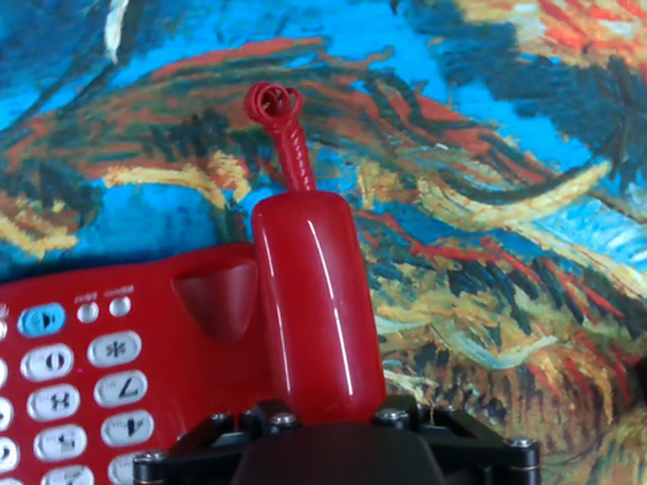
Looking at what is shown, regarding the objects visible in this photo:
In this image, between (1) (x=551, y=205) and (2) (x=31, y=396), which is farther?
(1) (x=551, y=205)

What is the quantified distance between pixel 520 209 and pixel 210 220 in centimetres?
16.8

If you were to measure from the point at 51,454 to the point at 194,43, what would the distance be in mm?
209

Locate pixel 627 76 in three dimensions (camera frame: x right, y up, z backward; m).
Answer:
(0.166, 0.091, -0.330)

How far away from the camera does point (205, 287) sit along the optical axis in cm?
29.6

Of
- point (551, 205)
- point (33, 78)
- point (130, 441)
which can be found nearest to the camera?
point (130, 441)

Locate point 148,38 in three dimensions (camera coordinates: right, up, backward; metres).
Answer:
(-0.087, 0.102, -0.311)

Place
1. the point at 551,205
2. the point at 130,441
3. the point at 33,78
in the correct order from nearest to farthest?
the point at 130,441
the point at 33,78
the point at 551,205

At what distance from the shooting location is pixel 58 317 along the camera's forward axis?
291 millimetres

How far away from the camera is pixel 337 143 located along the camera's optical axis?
0.322m

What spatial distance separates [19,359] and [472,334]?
0.229 m

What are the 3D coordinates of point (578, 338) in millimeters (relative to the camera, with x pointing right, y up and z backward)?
(145, -55, -341)

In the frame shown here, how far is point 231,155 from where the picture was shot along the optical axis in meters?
0.318

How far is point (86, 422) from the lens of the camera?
0.284m

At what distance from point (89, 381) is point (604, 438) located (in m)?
0.281

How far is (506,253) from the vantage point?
0.333 m

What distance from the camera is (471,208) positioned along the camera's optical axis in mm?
328

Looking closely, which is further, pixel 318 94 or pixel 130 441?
pixel 318 94

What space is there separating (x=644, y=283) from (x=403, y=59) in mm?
185

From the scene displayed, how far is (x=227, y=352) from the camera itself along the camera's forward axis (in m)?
0.294

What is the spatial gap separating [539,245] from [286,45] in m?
0.174

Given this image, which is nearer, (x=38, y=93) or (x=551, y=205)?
(x=38, y=93)

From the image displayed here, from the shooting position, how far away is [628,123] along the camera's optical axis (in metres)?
0.333
